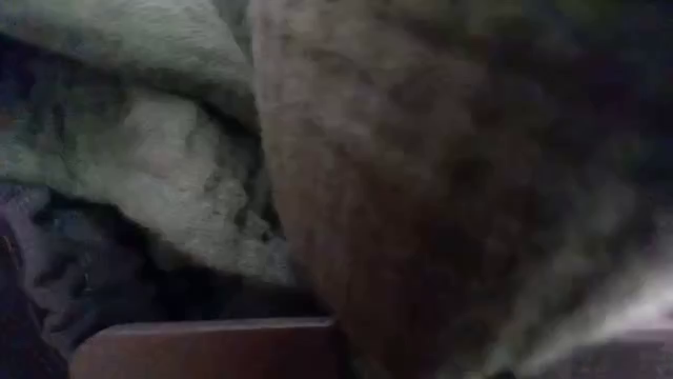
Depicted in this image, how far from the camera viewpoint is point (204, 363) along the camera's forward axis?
0.036m
